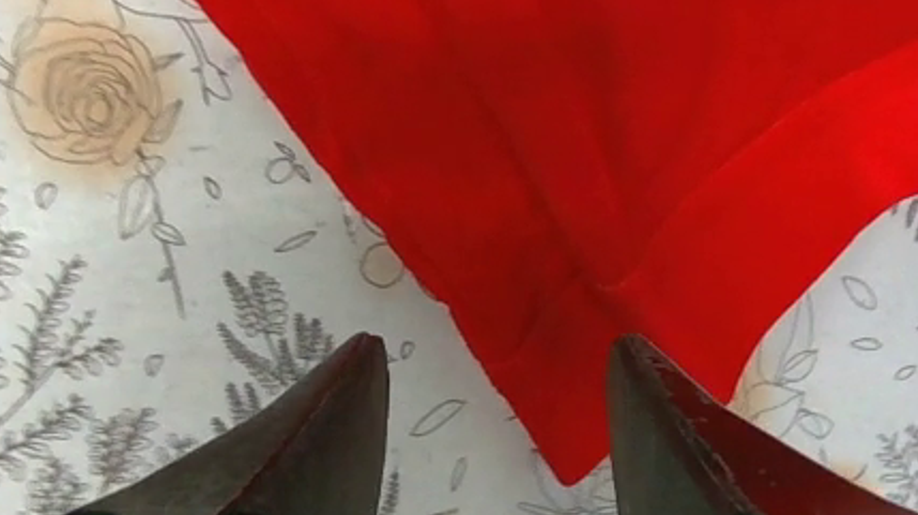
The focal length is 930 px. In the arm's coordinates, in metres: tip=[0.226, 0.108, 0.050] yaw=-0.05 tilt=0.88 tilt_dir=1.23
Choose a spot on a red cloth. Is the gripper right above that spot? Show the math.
Red cloth: pixel (632, 1)
Going straight down, the gripper lands at: (422, 318)
Offset right in the picture ≈ 0.043 m
Offset up in the picture ≈ 0.067 m
Picture right, in the arm's axes = (cos(yaw), sin(yaw)) = (cos(-0.05), sin(-0.05)) = (0.999, -0.050)
Picture up, in the arm's axes = (-sin(yaw), cos(yaw)) = (0.050, 0.999)
Move = offset right × picture right + offset up × picture up = 0.043 × (0.999, -0.050) + 0.067 × (0.050, 0.999) = (0.046, 0.065) m
New position = tip + move = (0.226, 0.108) + (0.046, 0.065) = (0.272, 0.173) m
Length of the move = √(0.046² + 0.065²) = 0.080 m
Lined up (within 0.02 m)? 0.080 ≥ 0.02, so no
